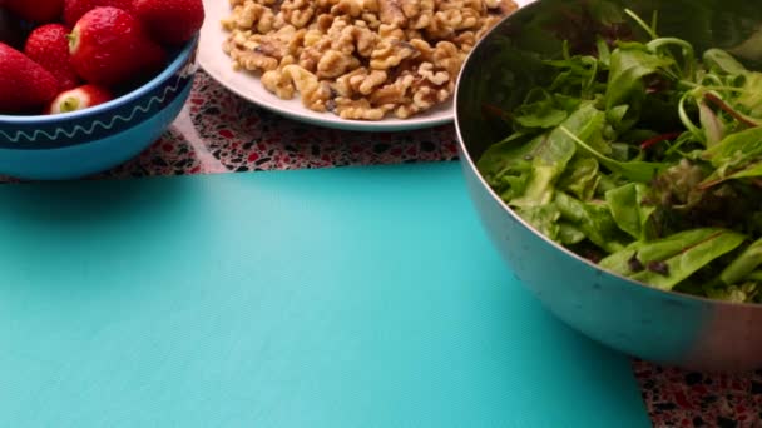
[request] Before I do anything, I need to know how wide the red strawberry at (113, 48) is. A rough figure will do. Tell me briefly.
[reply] Approximately 32 mm.
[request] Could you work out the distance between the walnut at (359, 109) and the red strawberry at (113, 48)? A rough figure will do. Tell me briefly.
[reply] approx 110 mm
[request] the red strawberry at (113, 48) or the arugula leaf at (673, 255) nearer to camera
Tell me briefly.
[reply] the arugula leaf
